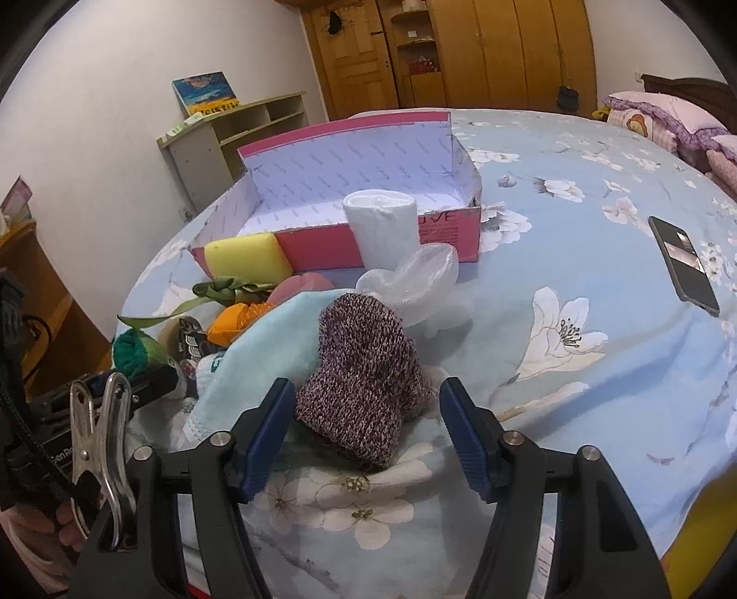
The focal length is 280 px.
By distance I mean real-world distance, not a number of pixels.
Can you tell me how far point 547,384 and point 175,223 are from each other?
1740 millimetres

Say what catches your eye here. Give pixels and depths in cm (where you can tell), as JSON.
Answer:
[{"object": "maroon speckled knit sock", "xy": [363, 373], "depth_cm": 11.4}, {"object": "white mesh puff", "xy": [424, 272]}]

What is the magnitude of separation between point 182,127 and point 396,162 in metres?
1.49

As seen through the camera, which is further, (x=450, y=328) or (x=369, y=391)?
(x=450, y=328)

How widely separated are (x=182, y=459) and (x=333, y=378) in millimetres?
67

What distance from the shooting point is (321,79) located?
257.2 cm

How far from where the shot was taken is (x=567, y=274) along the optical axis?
184 millimetres

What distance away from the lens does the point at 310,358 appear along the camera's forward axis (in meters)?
0.14

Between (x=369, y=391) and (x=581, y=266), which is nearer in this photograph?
(x=369, y=391)

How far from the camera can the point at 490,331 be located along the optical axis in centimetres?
17.2

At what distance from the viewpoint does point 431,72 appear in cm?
206.1

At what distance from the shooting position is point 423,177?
0.32 meters

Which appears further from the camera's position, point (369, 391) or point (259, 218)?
point (259, 218)

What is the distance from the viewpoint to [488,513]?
0.321 ft

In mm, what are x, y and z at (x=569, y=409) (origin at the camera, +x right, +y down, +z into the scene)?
(101, 50, 110)

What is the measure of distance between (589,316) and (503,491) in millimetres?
164

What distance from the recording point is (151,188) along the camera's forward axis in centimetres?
107.1

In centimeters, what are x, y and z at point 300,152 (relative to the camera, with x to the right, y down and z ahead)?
(-8.8, -20.1, 31.5)
